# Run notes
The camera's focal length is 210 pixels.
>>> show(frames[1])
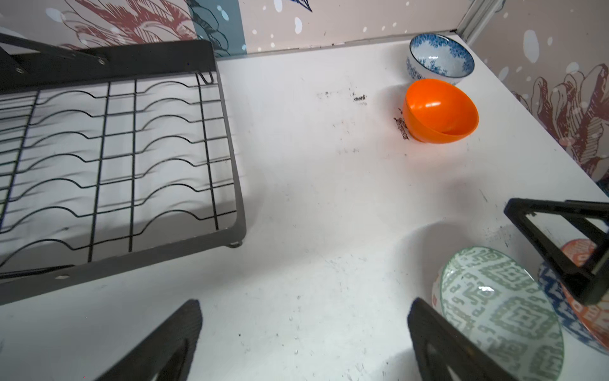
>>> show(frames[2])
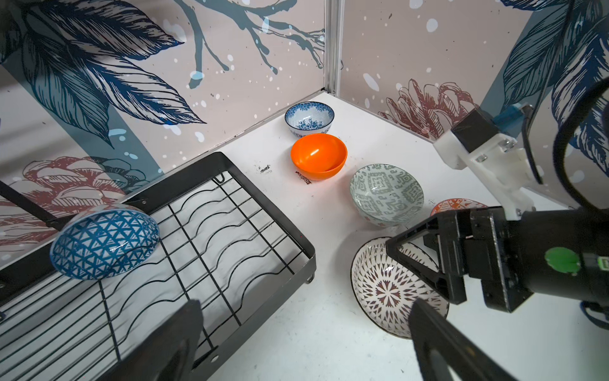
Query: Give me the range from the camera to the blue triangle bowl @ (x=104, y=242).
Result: 30.4 cm
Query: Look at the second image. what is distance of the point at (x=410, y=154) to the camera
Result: 49.0 cm
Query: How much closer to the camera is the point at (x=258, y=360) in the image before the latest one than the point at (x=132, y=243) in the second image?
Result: 10.8 cm
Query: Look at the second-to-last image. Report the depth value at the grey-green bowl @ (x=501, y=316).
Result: 23.9 cm
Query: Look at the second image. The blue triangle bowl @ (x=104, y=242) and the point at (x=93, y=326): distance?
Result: 10.2 cm
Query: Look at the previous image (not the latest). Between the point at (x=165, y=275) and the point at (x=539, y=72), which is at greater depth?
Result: the point at (x=539, y=72)
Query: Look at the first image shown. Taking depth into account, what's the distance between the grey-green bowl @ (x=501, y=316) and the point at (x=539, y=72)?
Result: 51.2 cm
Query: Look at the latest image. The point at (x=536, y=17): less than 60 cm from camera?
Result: yes
